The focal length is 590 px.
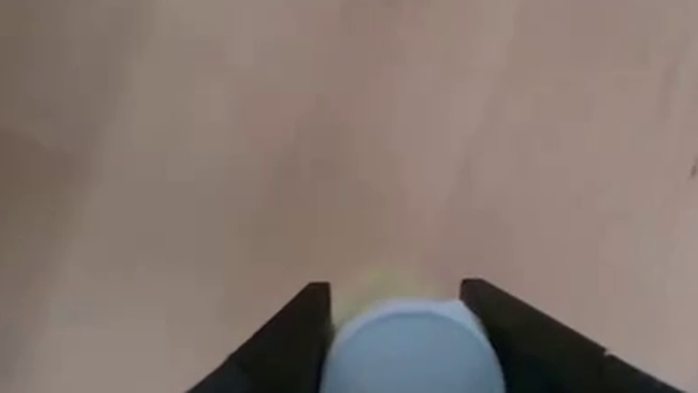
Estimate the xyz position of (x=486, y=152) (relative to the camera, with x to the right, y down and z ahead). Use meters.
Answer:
(0.038, -0.012, 0.165)

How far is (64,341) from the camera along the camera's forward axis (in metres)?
0.155

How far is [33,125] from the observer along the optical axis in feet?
0.494

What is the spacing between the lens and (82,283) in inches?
6.08

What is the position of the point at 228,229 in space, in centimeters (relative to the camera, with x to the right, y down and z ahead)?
(-3.3, 0.9, 15.8)

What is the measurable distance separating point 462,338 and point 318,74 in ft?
0.318

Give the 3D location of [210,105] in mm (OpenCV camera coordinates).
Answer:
(-37, -24, 155)

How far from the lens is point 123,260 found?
0.155 m

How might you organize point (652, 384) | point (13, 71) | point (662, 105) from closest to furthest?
1. point (652, 384)
2. point (13, 71)
3. point (662, 105)

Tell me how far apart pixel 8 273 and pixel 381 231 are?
0.101 m

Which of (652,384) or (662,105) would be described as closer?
(652,384)

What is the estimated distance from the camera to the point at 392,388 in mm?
80

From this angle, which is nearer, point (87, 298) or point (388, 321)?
point (388, 321)

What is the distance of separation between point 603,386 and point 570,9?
0.416ft

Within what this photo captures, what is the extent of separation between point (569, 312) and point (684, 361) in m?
0.041

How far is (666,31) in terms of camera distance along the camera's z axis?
0.552 feet

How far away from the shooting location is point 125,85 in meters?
0.153

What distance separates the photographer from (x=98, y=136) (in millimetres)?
153

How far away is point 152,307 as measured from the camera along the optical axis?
157mm

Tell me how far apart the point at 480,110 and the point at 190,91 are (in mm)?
79

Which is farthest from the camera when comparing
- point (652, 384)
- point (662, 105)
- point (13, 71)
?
point (662, 105)

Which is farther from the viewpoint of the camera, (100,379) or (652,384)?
(100,379)

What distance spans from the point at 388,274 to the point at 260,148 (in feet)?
0.163
